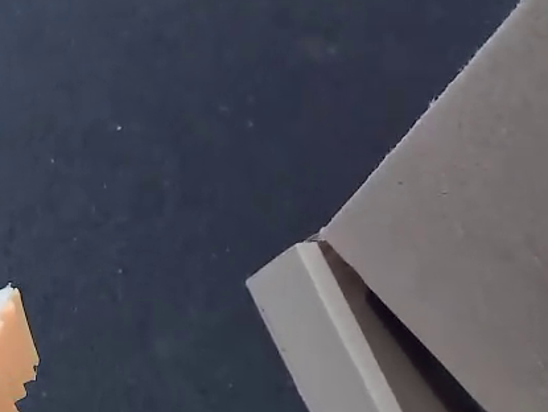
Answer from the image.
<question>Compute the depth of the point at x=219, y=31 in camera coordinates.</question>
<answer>290 mm</answer>
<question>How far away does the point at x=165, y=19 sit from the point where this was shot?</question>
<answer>286 mm</answer>
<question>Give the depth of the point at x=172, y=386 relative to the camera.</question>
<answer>256 mm</answer>
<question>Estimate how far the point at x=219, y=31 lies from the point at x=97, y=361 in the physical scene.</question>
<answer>140 mm</answer>
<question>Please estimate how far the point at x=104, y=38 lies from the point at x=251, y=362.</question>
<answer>139 mm</answer>
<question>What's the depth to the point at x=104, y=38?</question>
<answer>279 mm</answer>
